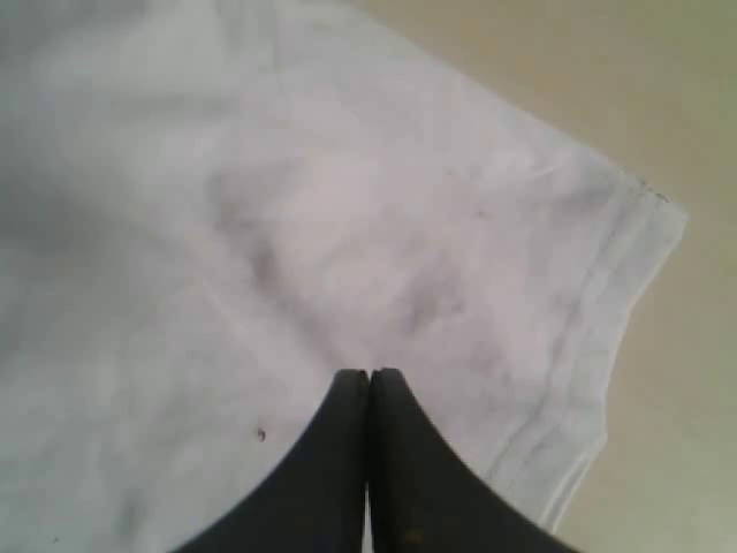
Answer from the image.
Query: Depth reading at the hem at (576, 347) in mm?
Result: 190
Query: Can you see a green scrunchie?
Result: no
